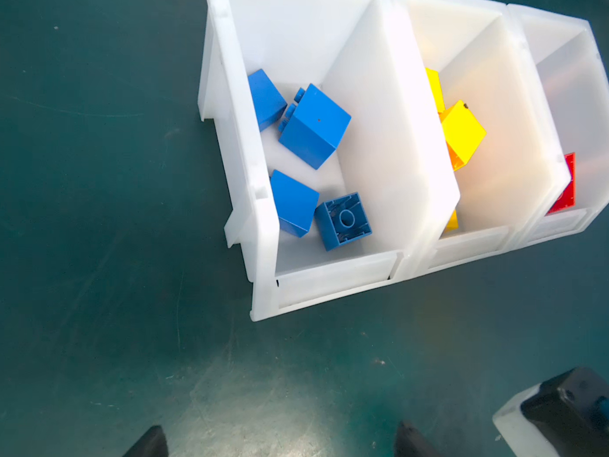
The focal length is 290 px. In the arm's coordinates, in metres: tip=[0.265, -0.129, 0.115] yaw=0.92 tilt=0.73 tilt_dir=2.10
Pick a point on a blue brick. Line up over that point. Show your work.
Blue brick: at (315, 122)
Where the gripper would land: (224, 376)
Offset right in the picture ≈ 0.053 m
Offset up in the picture ≈ 0.161 m
Picture right, in the arm's axes = (cos(yaw), sin(yaw)) = (cos(0.92), sin(0.92)) = (0.606, 0.796)
Picture up, in the arm's axes = (-sin(yaw), cos(yaw)) = (-0.796, 0.606)
Move = offset right × picture right + offset up × picture up = 0.053 × (0.606, 0.796) + 0.161 × (-0.796, 0.606) = (-0.096, 0.140) m
Target = tip + move = (0.265, -0.129) + (-0.096, 0.140) = (0.169, 0.011) m
Length of the move = √((-0.096)² + 0.140²) = 0.170 m
Already lined up (within 0.02 m)? 0.170 ≥ 0.02, so no
